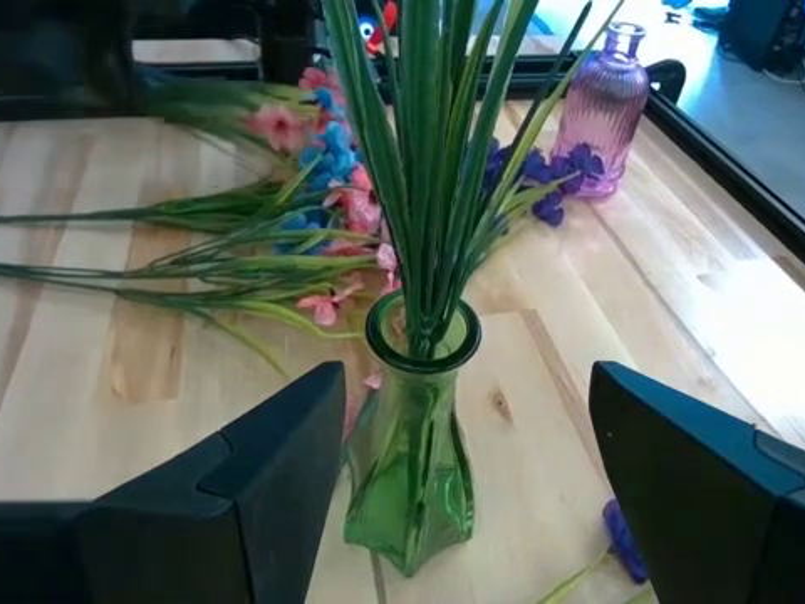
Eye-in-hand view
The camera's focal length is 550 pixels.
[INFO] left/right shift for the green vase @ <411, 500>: Left 0.7 inches
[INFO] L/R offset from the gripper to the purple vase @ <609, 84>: Right 4.9 inches
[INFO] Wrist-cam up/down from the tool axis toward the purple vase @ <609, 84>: Up
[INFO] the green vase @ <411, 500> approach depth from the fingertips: 3.0 inches
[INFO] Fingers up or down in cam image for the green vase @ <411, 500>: Down
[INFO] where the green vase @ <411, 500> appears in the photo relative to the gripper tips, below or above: Below
